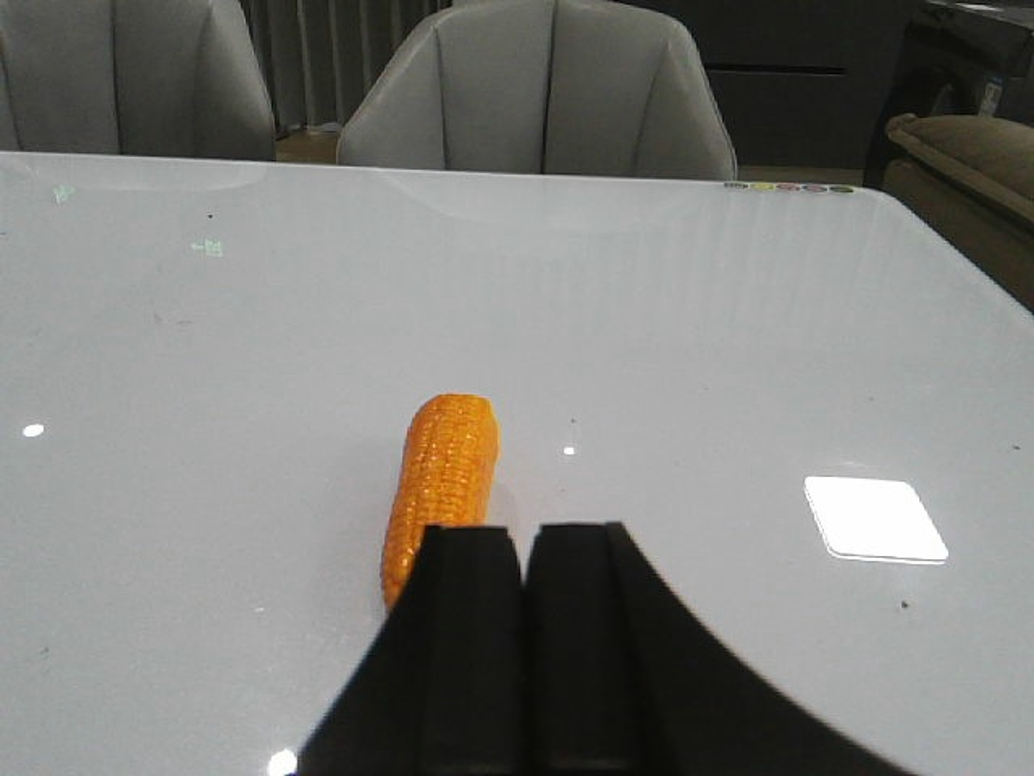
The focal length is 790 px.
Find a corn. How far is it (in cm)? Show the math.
Location: (449, 453)
Edge pixels: (396, 494), (484, 513)
Span in the image = sqrt((484 - 396)^2 + (513 - 494)^2) = 90 px
Actual span: about 3.9 cm
Distance = focal length * actual span / span in the image = 790 * 3.9 / 90 = 34.2 cm
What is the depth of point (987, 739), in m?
0.283
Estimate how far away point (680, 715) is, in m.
0.073
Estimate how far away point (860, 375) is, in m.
0.510
